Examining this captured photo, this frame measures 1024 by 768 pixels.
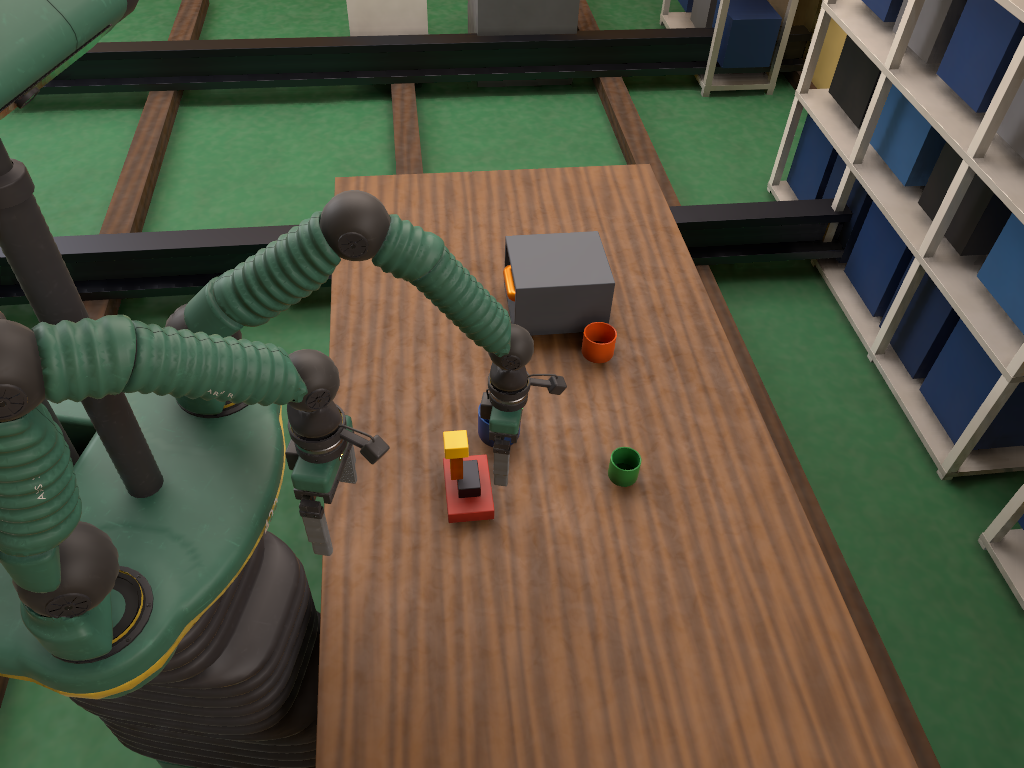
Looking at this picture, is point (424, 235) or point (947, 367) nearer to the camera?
point (424, 235)

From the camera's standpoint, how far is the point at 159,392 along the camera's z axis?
2.681ft

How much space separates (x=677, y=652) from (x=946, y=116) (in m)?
2.07

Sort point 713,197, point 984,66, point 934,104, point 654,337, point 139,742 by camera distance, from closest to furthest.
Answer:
1. point 139,742
2. point 654,337
3. point 984,66
4. point 934,104
5. point 713,197

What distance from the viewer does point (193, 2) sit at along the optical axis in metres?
4.84

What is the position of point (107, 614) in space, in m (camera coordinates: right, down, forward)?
(-0.496, 0.282, 1.004)

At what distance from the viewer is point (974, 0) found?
2515 millimetres

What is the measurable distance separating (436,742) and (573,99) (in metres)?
3.73

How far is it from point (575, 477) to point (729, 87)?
342.0 cm

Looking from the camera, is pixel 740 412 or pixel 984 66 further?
pixel 984 66

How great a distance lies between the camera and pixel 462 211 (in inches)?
90.79

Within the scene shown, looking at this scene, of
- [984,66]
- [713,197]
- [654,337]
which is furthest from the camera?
[713,197]

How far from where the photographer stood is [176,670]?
1263 millimetres

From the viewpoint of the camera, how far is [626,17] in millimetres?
5106

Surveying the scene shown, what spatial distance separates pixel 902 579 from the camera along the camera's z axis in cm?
243.2

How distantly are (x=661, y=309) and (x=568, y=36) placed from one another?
273.4 cm

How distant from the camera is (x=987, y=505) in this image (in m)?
2.63

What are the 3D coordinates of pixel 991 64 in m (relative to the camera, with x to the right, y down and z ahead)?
(1.441, -0.960, 2.463)

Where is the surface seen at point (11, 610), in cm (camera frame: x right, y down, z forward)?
(-62.8, 28.4, 102.8)

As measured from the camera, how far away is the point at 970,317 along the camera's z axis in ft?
8.21

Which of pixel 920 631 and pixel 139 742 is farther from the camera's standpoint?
pixel 920 631

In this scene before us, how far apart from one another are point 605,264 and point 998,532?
1515 millimetres

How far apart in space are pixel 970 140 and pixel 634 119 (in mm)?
1840
